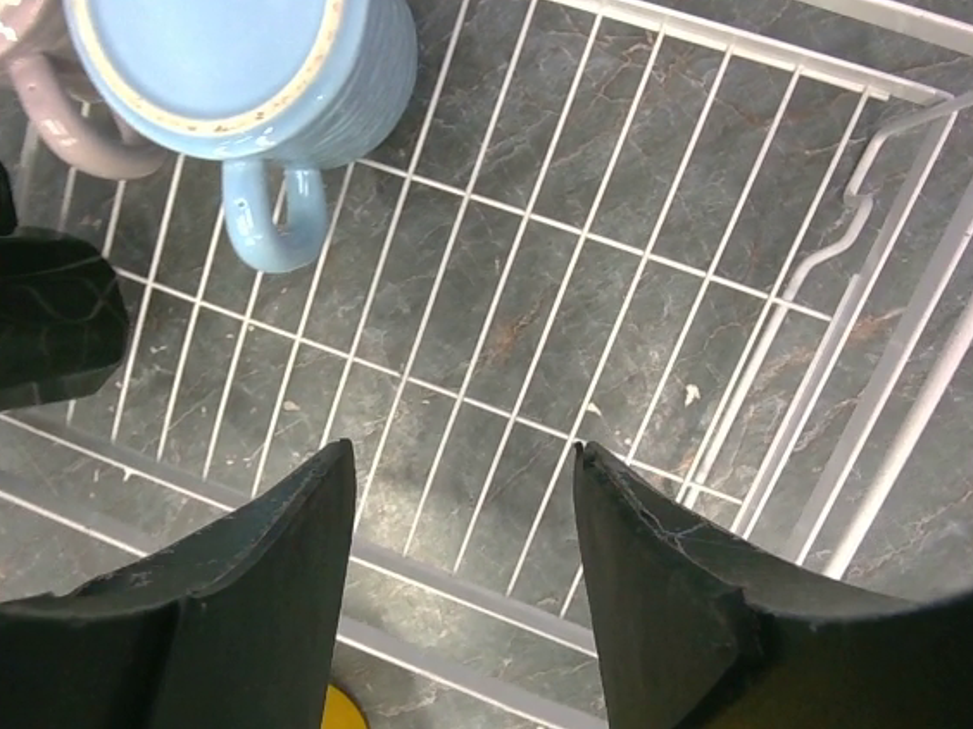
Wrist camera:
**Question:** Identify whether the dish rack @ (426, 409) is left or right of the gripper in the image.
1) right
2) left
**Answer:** 2) left

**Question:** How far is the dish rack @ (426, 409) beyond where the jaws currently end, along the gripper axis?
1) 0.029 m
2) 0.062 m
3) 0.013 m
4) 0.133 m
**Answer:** 4) 0.133 m

